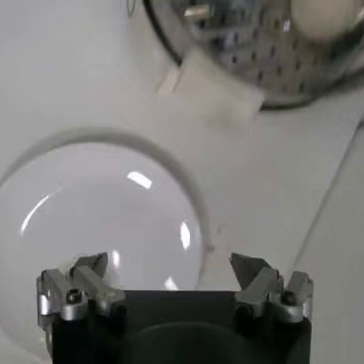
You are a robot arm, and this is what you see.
Taking depth into account, the plate located at x=87, y=227 and point x=270, y=155 are 31 centimetres apart.
The estimated depth of the plate located at x=87, y=227 from the camera is 45 centimetres.
Point x=333, y=130 and point x=358, y=313 differ in depth, and the closer of them is point x=358, y=313.
The z-distance from the camera to point x=274, y=148 is 54 centimetres.
Point x=53, y=212 sits 44 centimetres from the camera.
In terms of distance to the camera, between point x=270, y=155 and point x=116, y=82 the larger belongs to point x=270, y=155.
Point x=274, y=148 and point x=358, y=313 are 26 centimetres apart.
